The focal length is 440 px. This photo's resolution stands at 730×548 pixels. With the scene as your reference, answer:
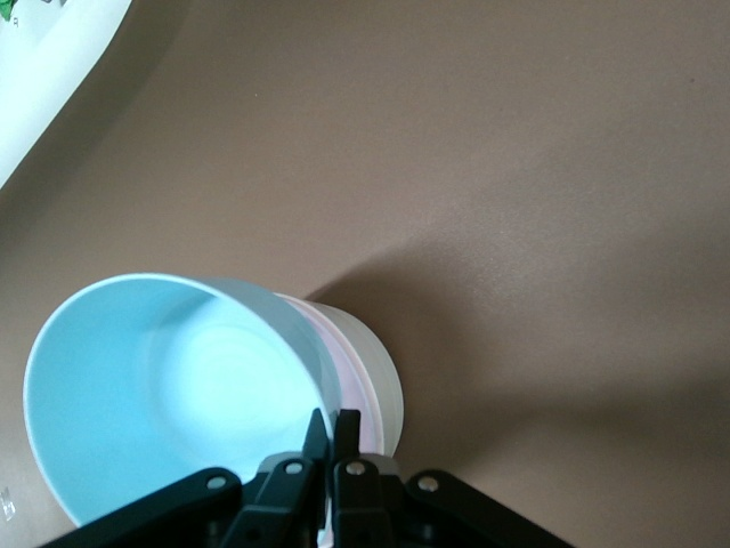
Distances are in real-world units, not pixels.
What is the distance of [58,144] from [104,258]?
12.2cm

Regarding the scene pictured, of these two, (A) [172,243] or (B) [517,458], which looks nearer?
(B) [517,458]

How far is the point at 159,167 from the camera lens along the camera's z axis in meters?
0.317

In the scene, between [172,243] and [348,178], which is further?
[172,243]

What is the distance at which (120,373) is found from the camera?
0.561 feet

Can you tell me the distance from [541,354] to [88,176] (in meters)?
0.371

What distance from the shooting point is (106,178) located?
0.350 meters

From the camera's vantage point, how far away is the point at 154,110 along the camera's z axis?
318mm

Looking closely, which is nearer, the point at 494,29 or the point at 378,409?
the point at 378,409

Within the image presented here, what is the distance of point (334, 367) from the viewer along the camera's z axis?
15.8 centimetres

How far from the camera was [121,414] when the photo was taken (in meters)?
0.175

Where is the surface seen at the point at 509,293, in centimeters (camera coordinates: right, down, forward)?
(6.4, 0.8, 19.8)

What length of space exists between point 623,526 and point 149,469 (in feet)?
0.634

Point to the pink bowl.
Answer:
(342, 363)

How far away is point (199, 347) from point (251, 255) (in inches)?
4.13

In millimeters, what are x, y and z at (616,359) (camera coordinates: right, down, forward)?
(101, 34, 178)

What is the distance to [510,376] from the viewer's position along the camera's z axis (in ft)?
0.651

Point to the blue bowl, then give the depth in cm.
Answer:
(172,387), 18.2 cm

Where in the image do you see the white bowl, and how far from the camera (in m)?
(383, 384), 0.192 m

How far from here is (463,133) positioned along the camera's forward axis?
207 millimetres
